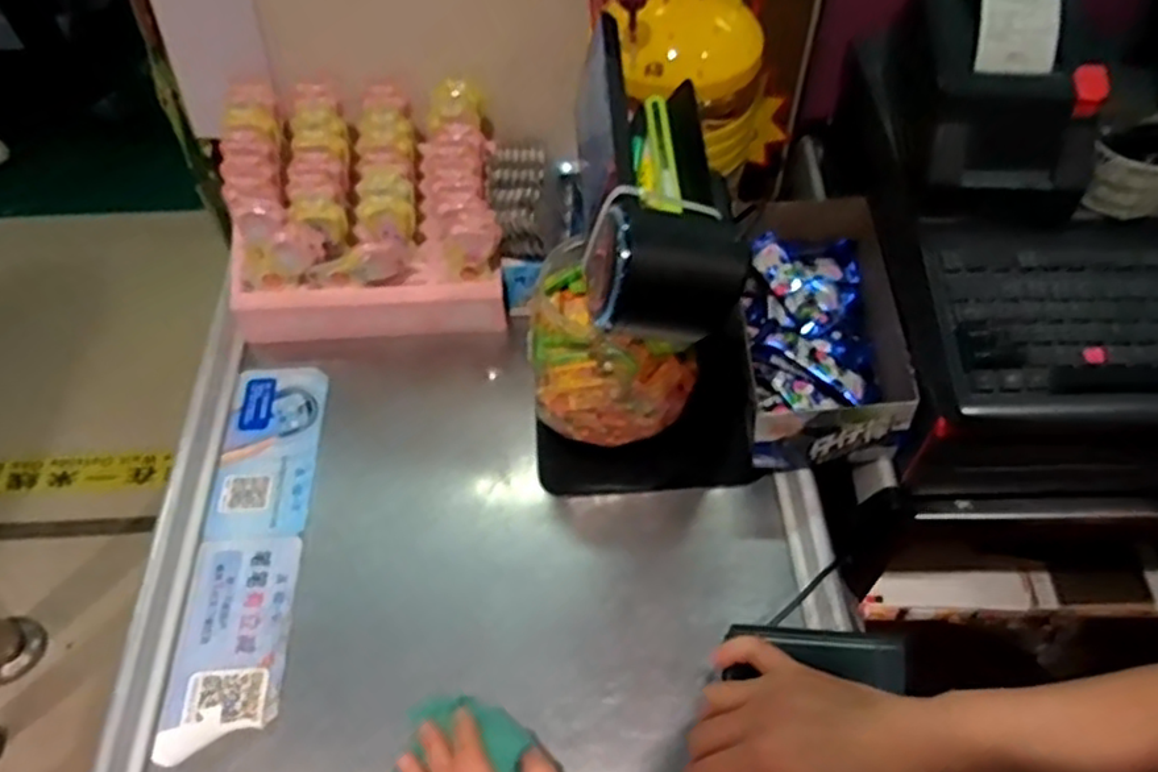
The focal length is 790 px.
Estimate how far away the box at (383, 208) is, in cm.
71.1
